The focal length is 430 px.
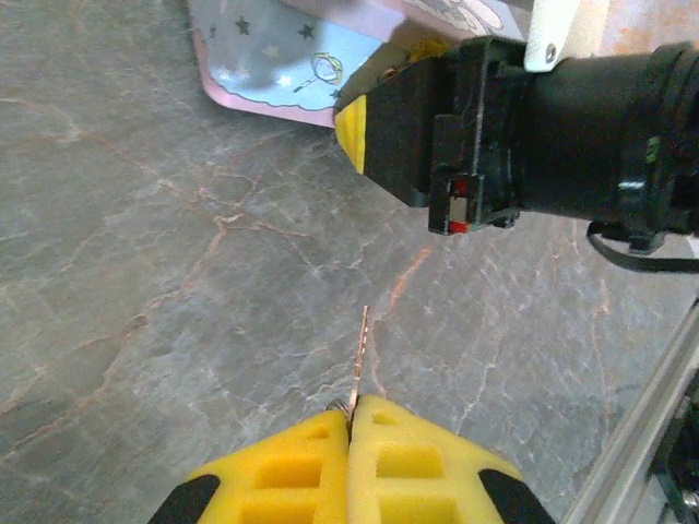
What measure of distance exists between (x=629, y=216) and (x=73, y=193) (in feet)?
0.645

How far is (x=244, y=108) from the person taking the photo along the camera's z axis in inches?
8.17

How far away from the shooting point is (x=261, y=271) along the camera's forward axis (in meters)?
0.201

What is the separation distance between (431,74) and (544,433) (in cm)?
24.6

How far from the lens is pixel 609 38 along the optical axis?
0.645m

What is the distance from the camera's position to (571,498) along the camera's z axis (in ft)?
0.929

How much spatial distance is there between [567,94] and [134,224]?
0.166 meters

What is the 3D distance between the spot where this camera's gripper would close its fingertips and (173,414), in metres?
0.097

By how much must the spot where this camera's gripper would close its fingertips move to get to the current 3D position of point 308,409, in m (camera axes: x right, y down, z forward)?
(-0.017, 0.032, 0.100)

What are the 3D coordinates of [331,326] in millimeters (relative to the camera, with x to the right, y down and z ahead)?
(-6, 32, 215)

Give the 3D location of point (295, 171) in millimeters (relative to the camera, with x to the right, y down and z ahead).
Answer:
(-26, -49, 231)

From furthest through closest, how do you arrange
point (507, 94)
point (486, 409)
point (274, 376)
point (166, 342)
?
point (486, 409)
point (274, 376)
point (166, 342)
point (507, 94)

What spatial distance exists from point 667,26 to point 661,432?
55.1 centimetres

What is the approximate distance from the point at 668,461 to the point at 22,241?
474 millimetres

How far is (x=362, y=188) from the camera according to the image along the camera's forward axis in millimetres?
256

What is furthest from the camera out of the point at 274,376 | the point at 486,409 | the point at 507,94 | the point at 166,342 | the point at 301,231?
the point at 486,409

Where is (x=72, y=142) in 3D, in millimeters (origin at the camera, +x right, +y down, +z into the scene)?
(-108, -48, 170)

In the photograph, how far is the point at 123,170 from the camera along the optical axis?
17.8 centimetres

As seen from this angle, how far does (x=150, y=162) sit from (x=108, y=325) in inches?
2.87

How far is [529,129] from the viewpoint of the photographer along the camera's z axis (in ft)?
0.474

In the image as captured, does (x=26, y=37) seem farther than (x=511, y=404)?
No

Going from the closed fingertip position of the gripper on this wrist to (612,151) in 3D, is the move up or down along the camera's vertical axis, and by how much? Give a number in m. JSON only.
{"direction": "up", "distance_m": 0.068}

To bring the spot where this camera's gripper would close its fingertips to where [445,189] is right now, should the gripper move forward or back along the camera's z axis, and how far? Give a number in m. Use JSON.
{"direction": "forward", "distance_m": 0.061}

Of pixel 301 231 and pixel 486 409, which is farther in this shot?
pixel 486 409

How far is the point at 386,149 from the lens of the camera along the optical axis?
0.187 m

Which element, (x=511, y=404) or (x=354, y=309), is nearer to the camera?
(x=354, y=309)

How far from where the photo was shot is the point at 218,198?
20.0 centimetres
